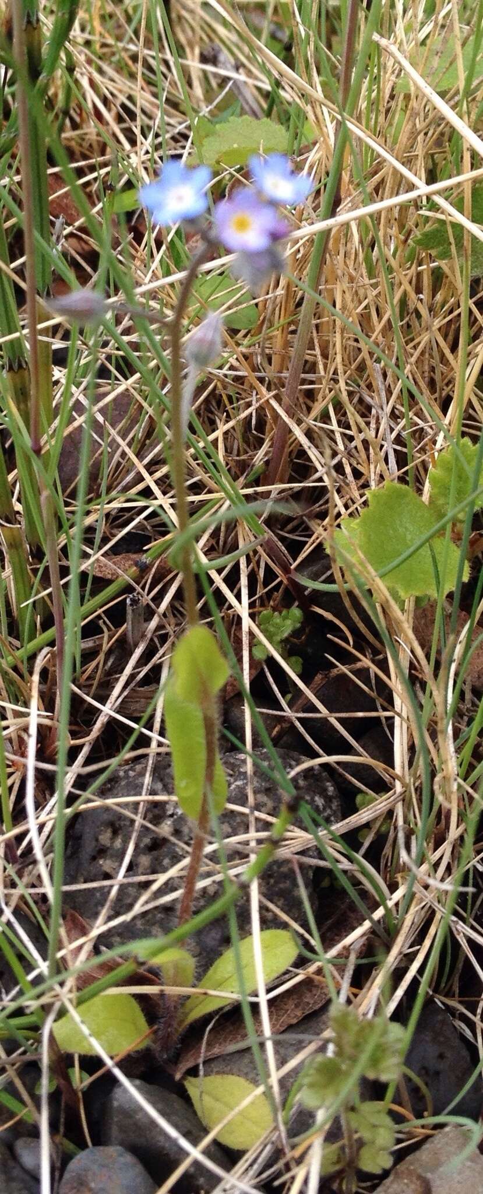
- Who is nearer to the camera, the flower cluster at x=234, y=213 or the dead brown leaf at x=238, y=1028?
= flower cluster
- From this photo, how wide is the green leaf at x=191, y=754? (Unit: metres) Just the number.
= 0.008
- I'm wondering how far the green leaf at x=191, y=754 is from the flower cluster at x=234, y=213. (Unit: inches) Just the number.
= 3.9
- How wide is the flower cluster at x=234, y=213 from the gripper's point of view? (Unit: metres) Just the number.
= 0.023
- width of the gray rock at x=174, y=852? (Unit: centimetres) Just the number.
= 6.2
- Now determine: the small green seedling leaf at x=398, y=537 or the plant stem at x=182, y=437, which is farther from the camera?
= small green seedling leaf
